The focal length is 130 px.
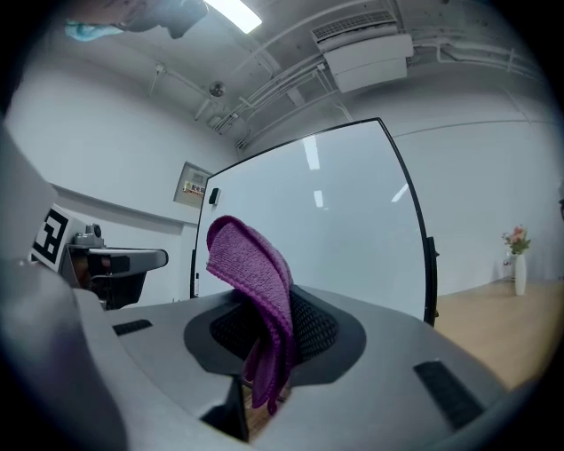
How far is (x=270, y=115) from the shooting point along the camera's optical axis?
1.756 meters

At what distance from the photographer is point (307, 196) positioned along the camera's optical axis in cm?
54.2

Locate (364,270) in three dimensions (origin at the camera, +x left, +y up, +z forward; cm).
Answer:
(-27.1, -14.9, 39.3)

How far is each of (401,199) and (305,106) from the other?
189.9 cm

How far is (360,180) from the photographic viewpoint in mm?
455

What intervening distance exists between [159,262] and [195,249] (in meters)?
0.816

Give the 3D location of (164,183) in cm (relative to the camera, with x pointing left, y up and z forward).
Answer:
(130.5, 45.9, 115.1)

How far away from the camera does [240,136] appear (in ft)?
6.481

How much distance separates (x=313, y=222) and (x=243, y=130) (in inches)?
86.45

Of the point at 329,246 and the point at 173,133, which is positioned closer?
the point at 329,246

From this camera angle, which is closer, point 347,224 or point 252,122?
point 347,224

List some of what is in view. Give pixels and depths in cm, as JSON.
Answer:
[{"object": "cloth", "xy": [255, 290], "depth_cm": 6.6}, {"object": "whiteboard", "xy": [309, 220], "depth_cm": 51.7}]

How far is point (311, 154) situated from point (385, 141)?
335 millimetres

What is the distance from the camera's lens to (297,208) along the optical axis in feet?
1.812

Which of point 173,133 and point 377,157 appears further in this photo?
point 173,133

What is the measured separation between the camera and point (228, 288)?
63.0cm

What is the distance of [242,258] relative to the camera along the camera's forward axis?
0.079 meters

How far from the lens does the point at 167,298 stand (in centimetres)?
111.7
